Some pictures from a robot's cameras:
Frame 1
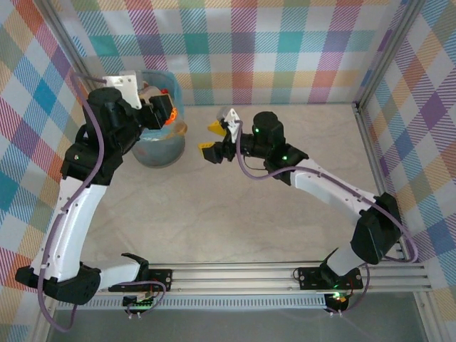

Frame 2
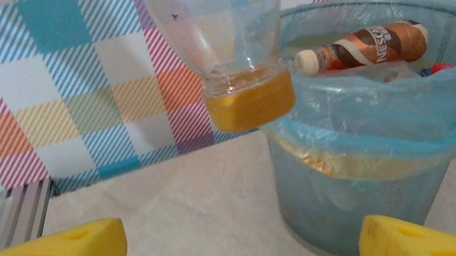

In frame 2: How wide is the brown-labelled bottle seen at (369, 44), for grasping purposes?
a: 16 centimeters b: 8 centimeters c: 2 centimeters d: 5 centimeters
d: 5 centimeters
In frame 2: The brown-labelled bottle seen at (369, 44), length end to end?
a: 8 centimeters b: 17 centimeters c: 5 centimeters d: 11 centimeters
b: 17 centimeters
